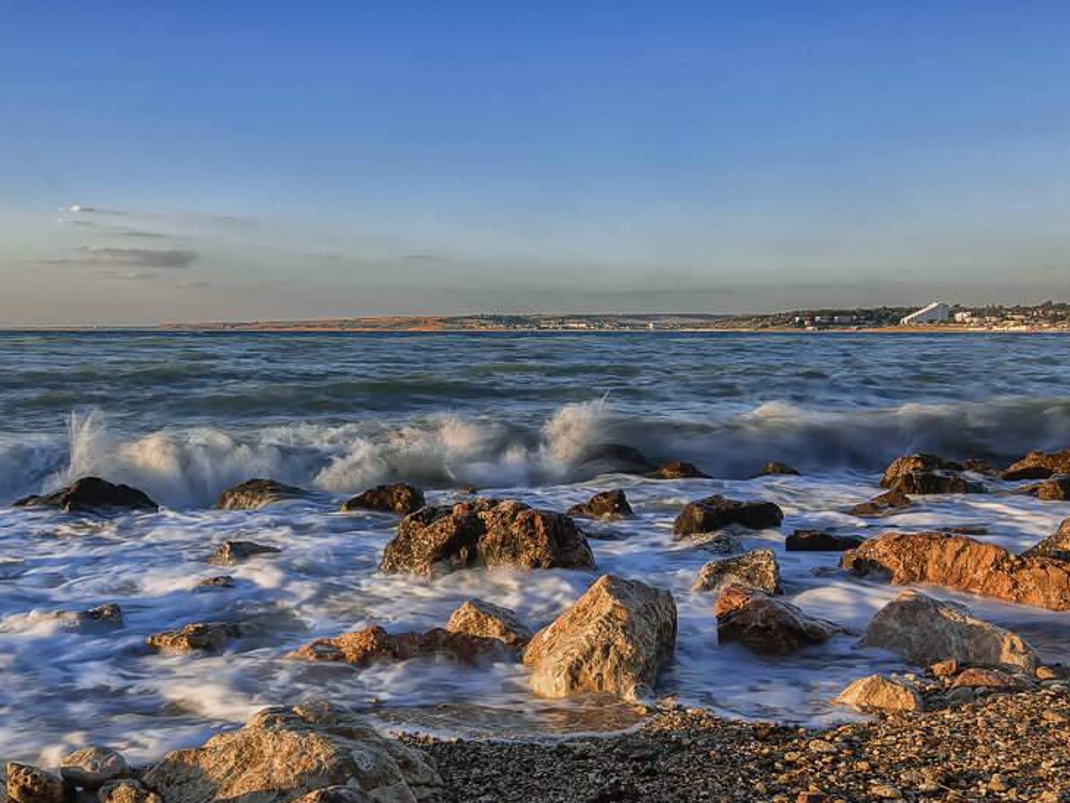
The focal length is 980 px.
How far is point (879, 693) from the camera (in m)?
3.719
